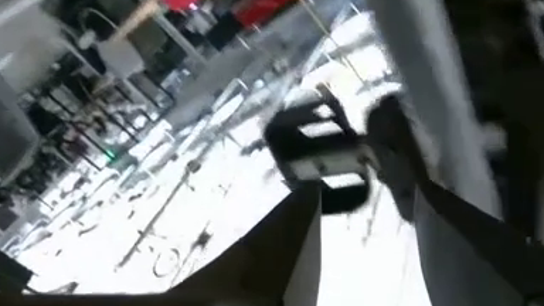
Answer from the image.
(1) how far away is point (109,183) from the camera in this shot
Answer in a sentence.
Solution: Looking through the camera, point (109,183) is about 5323 millimetres away.
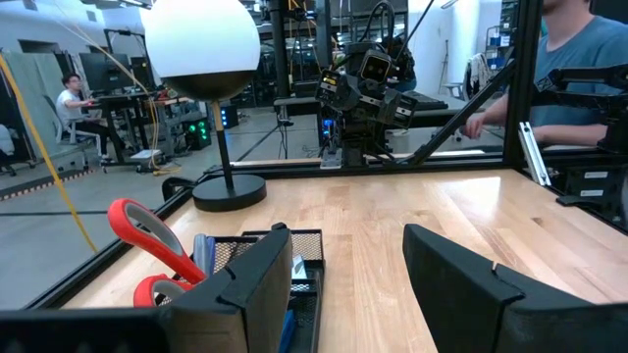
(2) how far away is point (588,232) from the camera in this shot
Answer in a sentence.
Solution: Looking through the camera, point (588,232) is about 441 millimetres away.
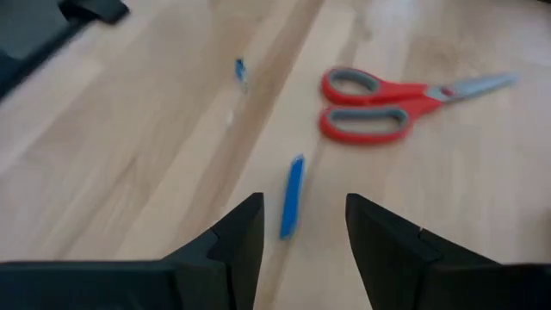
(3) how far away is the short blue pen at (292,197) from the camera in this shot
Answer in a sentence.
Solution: Looking through the camera, the short blue pen at (292,197) is about 173 millimetres away.
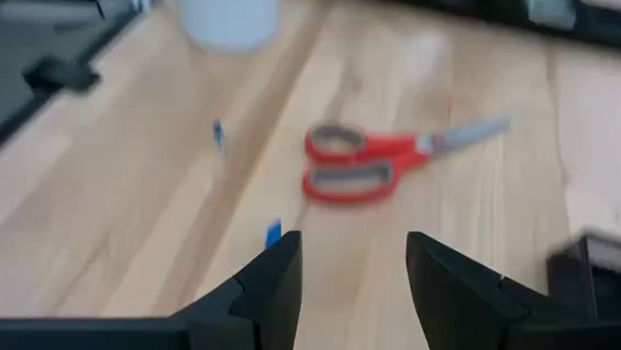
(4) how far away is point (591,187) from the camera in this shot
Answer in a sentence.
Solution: Looking through the camera, point (591,187) is about 270 millimetres away.
